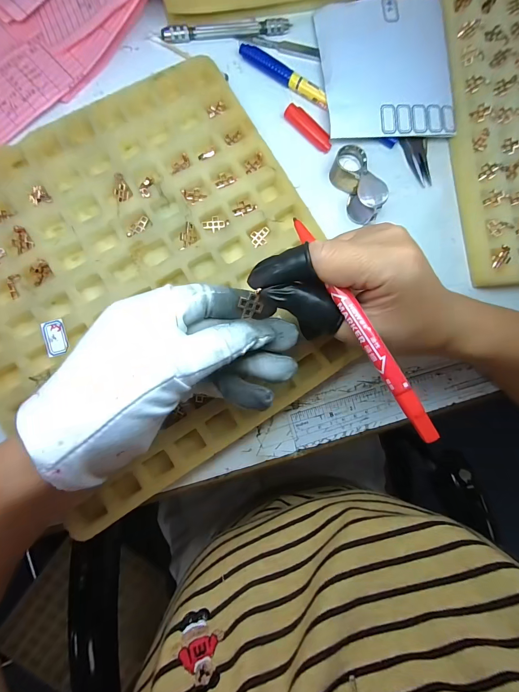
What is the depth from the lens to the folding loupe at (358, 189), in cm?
24.5
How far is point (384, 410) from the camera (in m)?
0.242
